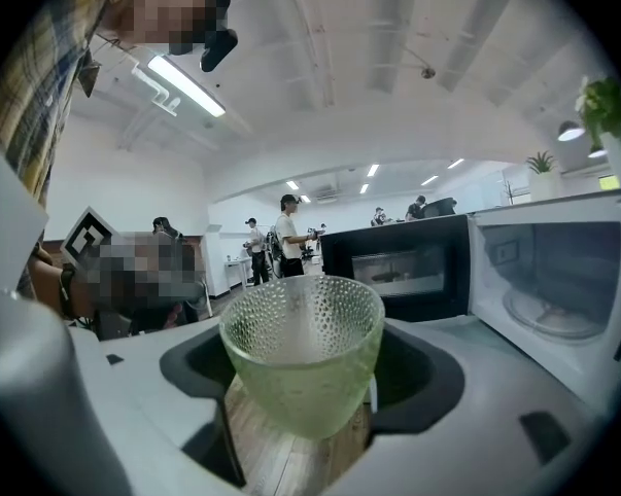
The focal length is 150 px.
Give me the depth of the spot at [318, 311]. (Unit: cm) 11
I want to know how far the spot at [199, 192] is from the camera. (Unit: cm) 276
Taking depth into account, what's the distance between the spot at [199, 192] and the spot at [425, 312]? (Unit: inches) 151
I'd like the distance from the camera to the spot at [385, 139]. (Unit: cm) 223
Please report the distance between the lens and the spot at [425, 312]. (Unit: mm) 306
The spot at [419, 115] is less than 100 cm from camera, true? No
